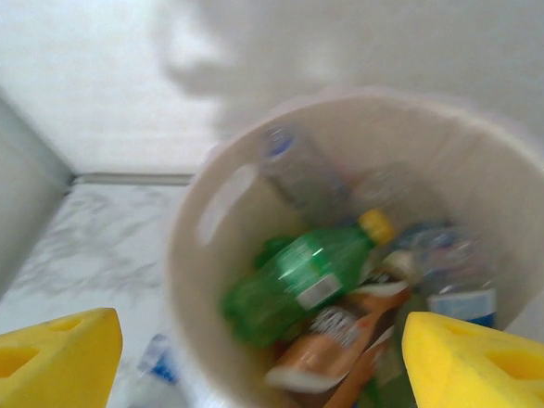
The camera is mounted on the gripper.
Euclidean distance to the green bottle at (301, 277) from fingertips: 20.8 centimetres
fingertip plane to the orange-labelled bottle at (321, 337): 12.9 centimetres
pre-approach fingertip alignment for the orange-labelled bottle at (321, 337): 4.3 centimetres right; 14.0 centimetres down
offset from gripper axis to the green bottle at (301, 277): 3.1 centimetres right; 11.7 centimetres down
